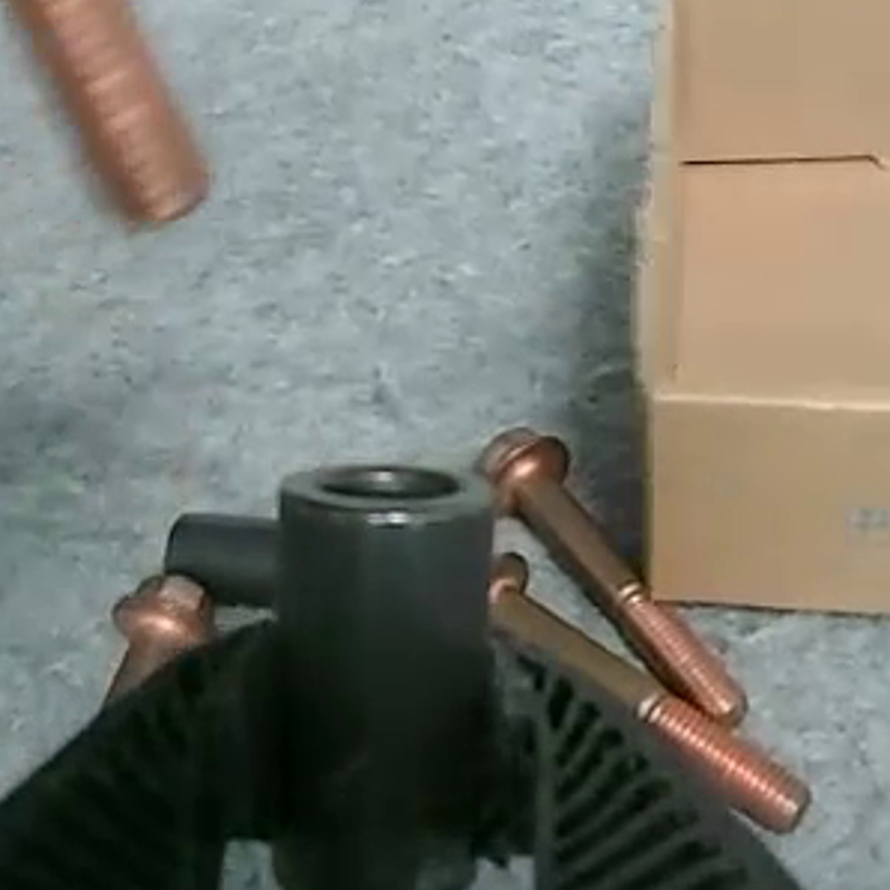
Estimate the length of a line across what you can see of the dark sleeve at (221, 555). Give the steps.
Physical span ≈ 1.7 cm
Edges: (221, 515), (221, 601)
Apparent span = 601 - 515 = 86 px
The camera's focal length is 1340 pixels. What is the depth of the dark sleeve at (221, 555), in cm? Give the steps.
Depth = focal length * physical span / apparent span = 1340 * 1.7 / 86 = 26.5 cm
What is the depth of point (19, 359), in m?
0.341
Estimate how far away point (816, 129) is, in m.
0.339
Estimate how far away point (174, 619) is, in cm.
25.2
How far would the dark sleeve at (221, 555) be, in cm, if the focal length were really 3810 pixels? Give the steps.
Depth = focal length * physical span / apparent span = 3810 * 1.7 / 86 = 75.3 cm
